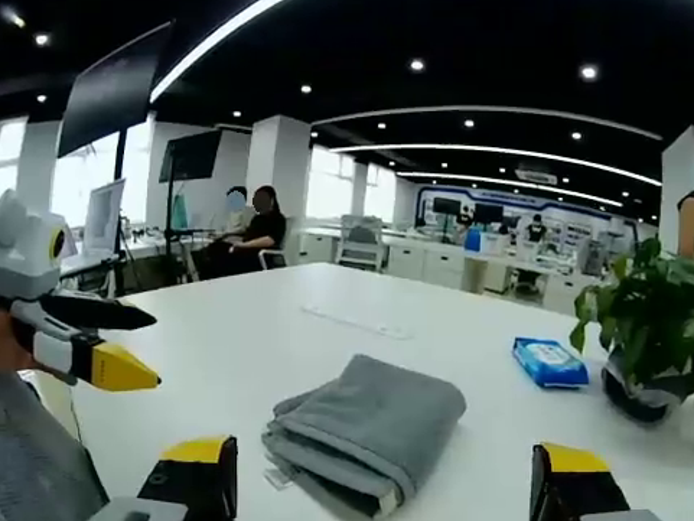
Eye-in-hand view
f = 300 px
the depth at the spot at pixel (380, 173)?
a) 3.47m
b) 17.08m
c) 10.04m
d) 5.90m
d)
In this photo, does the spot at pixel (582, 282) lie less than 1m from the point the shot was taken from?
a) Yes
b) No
b)
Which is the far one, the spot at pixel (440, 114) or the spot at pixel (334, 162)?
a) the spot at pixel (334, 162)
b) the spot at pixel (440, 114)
a)
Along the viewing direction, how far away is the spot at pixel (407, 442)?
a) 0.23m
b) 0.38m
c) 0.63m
a)
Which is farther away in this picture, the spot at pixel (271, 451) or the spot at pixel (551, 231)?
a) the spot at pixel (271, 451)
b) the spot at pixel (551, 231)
b)
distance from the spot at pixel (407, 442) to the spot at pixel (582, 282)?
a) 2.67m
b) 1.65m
a)
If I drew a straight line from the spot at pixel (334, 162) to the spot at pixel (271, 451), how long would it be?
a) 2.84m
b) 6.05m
b)
